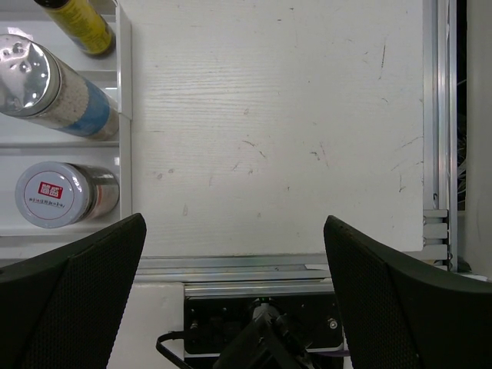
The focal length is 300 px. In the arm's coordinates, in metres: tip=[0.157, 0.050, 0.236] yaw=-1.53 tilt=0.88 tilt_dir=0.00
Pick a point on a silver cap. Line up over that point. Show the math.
Silver cap: pixel (29, 73)
Spot straight below the gripper: (232, 201)
Offset right in the image ≈ -0.146 m
Offset up in the image ≈ 0.097 m
Image right, in the arm's axes = (cos(yaw), sin(yaw)) = (cos(-1.53), sin(-1.53)) = (0.041, -0.999)
Image up, in the arm's axes = (-sin(yaw), cos(yaw)) = (0.999, 0.041)
Move = offset right * image right + offset up * image up = -0.146 * (0.041, -0.999) + 0.097 * (0.999, 0.041) = (0.091, 0.150) m
New position = tip + move = (0.157, 0.050) + (0.091, 0.150) = (0.248, 0.200) m
Length of the move = sqrt(0.091^2 + 0.150^2) = 0.175 m
Lined up before moving (within 0.02 m)? 0.175 >= 0.02, so no
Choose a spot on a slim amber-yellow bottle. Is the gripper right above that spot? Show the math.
Slim amber-yellow bottle: pixel (78, 18)
Spot straight below the gripper: (232, 201)
Offset right in the image ≈ -0.150 m
Offset up in the image ≈ 0.177 m
Image right, in the arm's axes = (cos(yaw), sin(yaw)) = (cos(-1.53), sin(-1.53)) = (0.041, -0.999)
Image up, in the arm's axes = (-sin(yaw), cos(yaw)) = (0.999, 0.041)
Move = offset right * image right + offset up * image up = -0.150 * (0.041, -0.999) + 0.177 * (0.999, 0.041) = (0.171, 0.157) m
New position = tip + move = (0.157, 0.050) + (0.171, 0.157) = (0.328, 0.207) m
Length of the move = sqrt(0.171^2 + 0.157^2) = 0.232 m
Lined up (within 0.02 m)? 0.232 >= 0.02, so no
